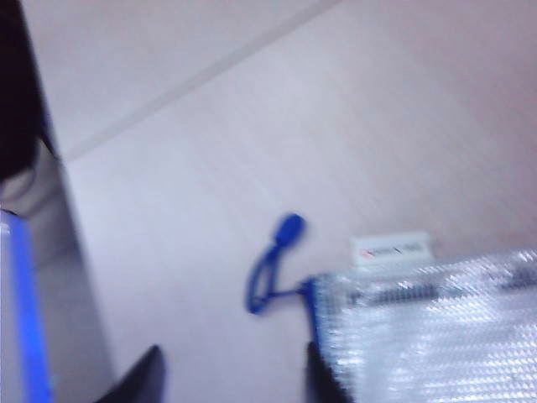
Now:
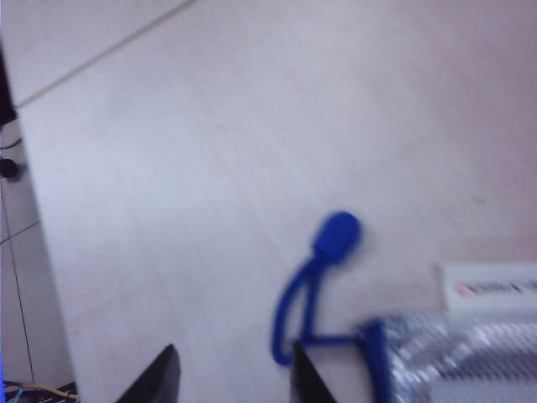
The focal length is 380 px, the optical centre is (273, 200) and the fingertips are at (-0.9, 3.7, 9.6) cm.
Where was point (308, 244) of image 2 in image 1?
[269, 236]
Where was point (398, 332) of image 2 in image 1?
[326, 281]
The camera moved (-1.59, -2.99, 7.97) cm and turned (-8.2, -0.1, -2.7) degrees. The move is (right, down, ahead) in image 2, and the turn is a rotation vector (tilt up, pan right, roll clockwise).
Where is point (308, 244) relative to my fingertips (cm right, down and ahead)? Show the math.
In image 1: (269, 236)
Lens distortion: small
With the camera's turn undone = (269, 236) rotated by (8.2, 0.1, 2.7) degrees = (269, 181)
Parallax in y = 181 - 244 = -63 px
Pixels from centre = 181 - 200 = -19 px
Depth = (focal length × move down - pixels from centre × move ahead) / parallax = (380 × (-2.99) - (-19) × 7.97) / (-63) = (-1136.2 - (-151.43)) / (-63) = -984.77 / (-63) = 15.6 cm
Right of the camera = (x - centre x) × depth / focal length = (308 - 273) × 15.6 / 380 = 1.4 cm
Down from the camera = (y - centre y) × depth / focal length = (244 - 200) × 15.6 / 380 = 1.8 cm
Offset = (right, down, depth) - fingertips = (1.4, 1.8, 15.6) - (-0.9, 3.7, 9.6) = (2.3, -1.9, 6.0) cm
Between the fingers? no
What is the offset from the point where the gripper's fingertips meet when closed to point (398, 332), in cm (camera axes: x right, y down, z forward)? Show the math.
In image 1: (326, 281)
Lens distortion: small
With the camera's turn undone = (326, 281) rotated by (8.2, 0.1, 2.7) degrees = (323, 228)
Parallax in y = 228 - 332 = -104 px
Pixels from centre = 228 - 200 = 28 px
Depth = (focal length × move down - pixels from centre × move ahead) / parallax = (380 × (-2.99) - 28 × 7.97) / (-104) = (-1136.2 - 223.16) / (-104) = -1359.36 / (-104) = 13.1 cm
Right of the camera = (x - centre x) × depth / focal length = (398 - 273) × 13.1 / 380 = 4.3 cm
Down from the camera = (y - centre y) × depth / focal length = (332 - 200) × 13.1 / 380 = 4.6 cm
Offset = (right, down, depth) - fingertips = (4.3, 4.6, 13.1) - (-0.9, 3.7, 9.6) = (5.2, 0.9, 3.5) cm
Between the fingers? no
